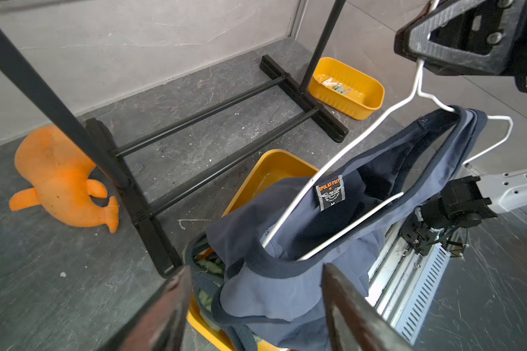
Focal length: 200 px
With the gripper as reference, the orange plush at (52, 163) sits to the left.
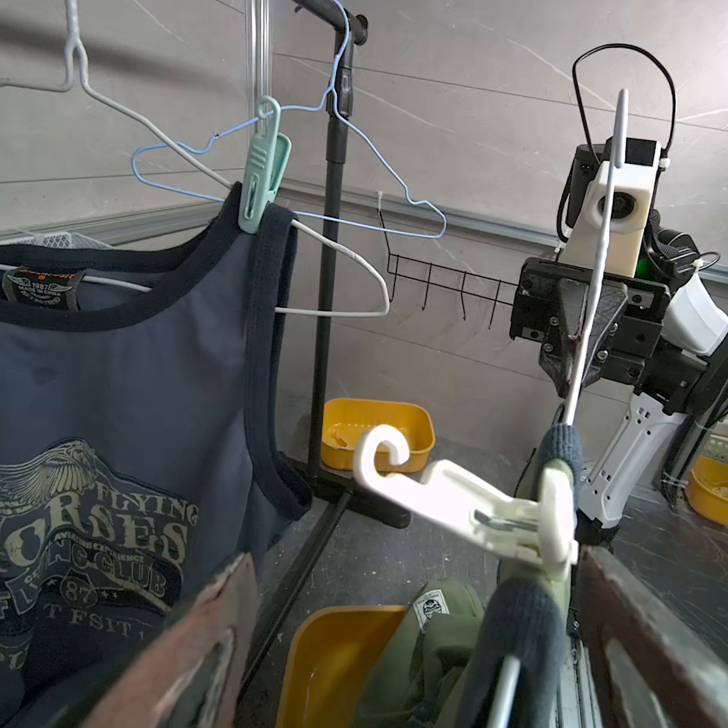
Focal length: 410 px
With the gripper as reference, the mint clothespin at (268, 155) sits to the left.
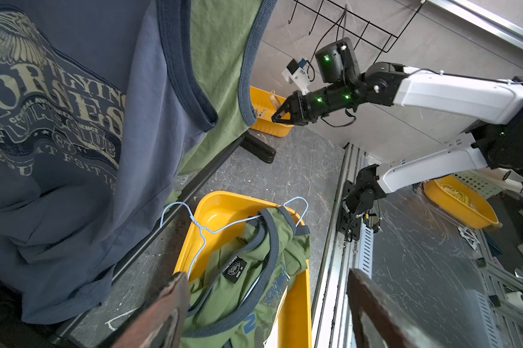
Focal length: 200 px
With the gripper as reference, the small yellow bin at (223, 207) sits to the left.
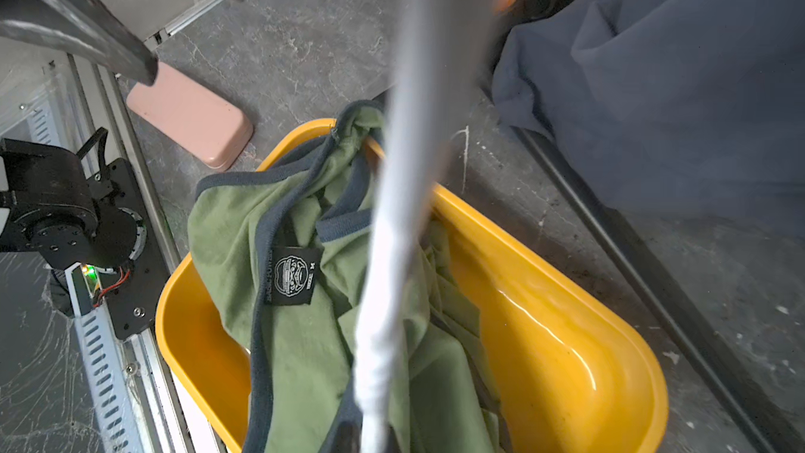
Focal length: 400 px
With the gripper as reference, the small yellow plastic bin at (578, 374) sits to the right.
